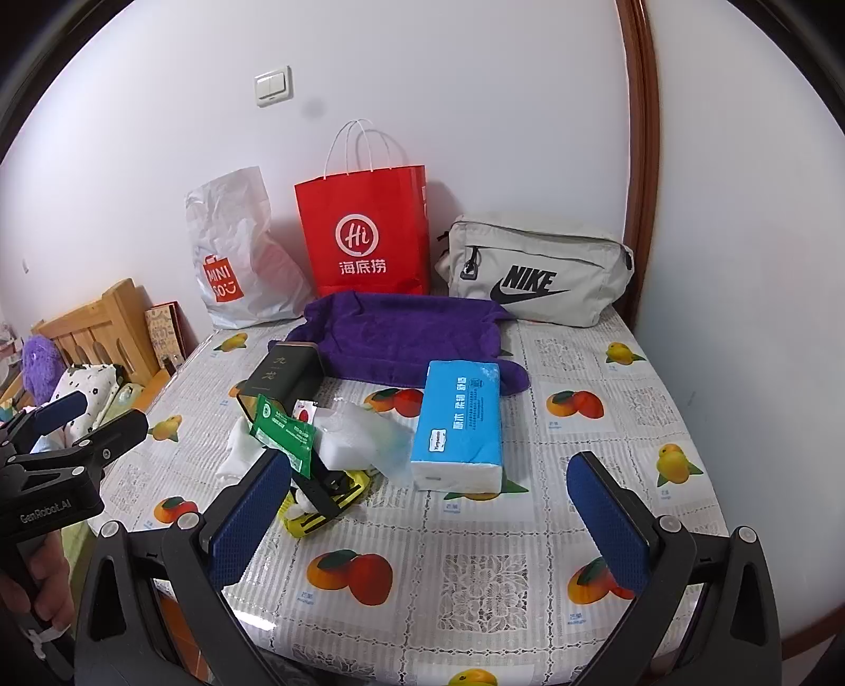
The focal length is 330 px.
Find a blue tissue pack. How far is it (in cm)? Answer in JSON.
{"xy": [456, 456], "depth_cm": 29.6}
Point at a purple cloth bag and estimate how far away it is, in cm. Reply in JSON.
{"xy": [385, 339], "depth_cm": 55.3}
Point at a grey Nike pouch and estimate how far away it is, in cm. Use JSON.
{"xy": [547, 270], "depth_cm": 53.6}
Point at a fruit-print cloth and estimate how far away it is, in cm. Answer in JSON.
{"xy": [479, 575], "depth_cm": 24.7}
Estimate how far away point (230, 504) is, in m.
0.070
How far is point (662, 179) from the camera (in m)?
0.494
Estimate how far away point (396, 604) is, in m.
0.227
